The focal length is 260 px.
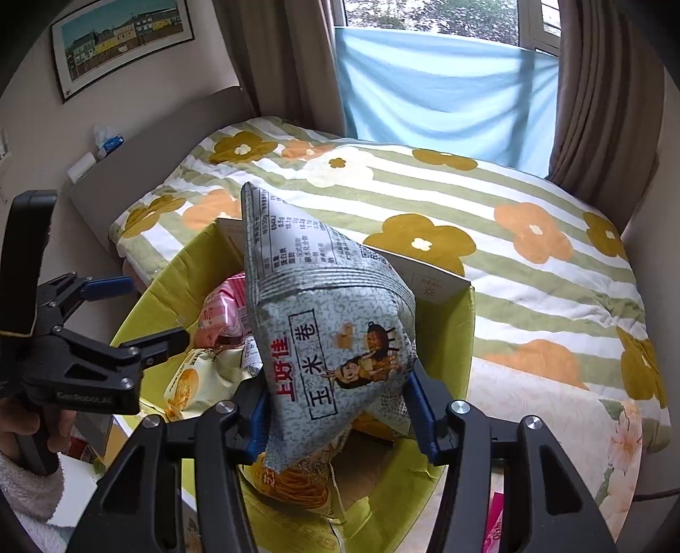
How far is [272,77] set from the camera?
3.299 ft

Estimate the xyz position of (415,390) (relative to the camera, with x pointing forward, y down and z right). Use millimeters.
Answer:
(86, 36, 27)

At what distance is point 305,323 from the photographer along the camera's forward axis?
0.292ft

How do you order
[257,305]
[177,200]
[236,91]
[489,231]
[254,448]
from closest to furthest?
[254,448]
[257,305]
[489,231]
[177,200]
[236,91]

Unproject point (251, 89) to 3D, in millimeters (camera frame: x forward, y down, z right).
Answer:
(1055, -1096, -484)

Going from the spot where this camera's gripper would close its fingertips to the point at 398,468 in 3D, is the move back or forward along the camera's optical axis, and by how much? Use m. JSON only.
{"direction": "forward", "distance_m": 0.050}

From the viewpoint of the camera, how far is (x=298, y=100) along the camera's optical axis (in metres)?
1.186

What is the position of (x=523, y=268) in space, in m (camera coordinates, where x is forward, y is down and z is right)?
(0.562, -0.057, 0.480)

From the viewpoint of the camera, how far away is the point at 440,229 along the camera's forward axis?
667 millimetres

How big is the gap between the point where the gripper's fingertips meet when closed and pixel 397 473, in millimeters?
131

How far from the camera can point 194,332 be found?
0.299 meters

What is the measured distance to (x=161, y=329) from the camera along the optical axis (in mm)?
255

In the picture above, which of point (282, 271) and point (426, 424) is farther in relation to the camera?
point (282, 271)

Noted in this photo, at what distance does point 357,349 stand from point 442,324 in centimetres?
15.8

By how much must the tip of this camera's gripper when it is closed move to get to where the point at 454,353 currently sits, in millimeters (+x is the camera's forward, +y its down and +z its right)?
(50, 11, 84)

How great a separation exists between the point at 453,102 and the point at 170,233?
4.241ft

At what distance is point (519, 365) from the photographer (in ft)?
1.264

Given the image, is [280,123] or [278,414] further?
[280,123]

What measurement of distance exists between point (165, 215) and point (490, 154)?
1.427 meters

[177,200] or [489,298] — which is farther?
[177,200]

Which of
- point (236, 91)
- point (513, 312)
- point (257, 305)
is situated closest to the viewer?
point (257, 305)

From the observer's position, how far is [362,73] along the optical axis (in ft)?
3.219

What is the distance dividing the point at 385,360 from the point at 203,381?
212 mm

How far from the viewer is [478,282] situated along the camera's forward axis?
56.0 centimetres

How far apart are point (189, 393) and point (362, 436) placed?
0.586ft

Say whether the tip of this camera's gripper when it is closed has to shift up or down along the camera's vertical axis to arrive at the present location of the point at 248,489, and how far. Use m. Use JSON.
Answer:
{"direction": "down", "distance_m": 0.150}
